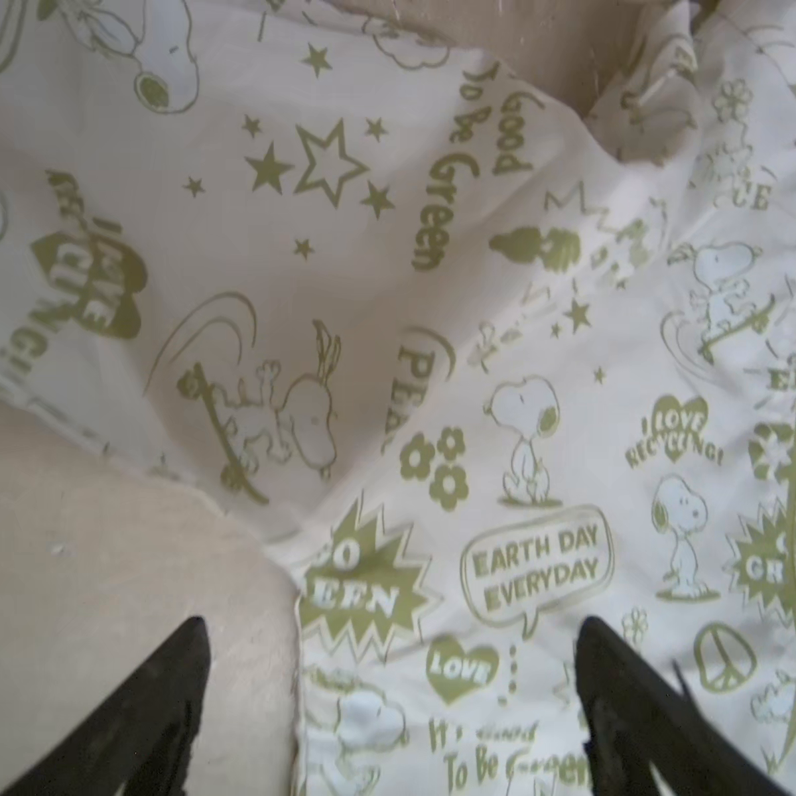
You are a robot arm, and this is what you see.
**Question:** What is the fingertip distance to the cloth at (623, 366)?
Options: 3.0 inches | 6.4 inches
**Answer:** 6.4 inches

